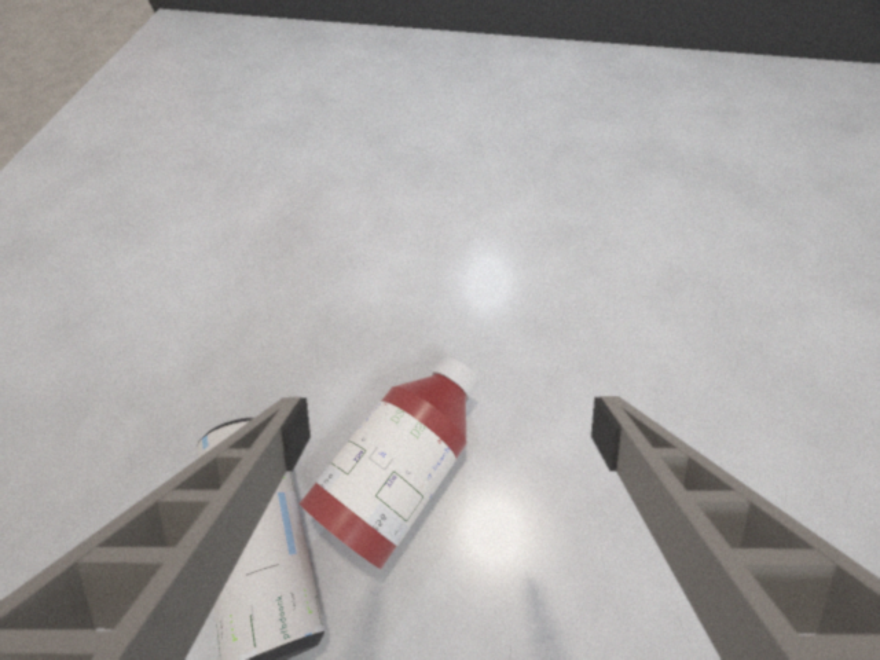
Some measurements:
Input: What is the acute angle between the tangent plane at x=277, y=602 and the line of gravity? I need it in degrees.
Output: 60 deg
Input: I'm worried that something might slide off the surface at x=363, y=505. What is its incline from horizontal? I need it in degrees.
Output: 17 deg
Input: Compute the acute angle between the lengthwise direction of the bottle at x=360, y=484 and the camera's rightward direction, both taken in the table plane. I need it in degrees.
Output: 55 deg
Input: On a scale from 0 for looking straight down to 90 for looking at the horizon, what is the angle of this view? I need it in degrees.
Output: 30 deg
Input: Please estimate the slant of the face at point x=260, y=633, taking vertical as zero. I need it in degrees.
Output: 81 deg
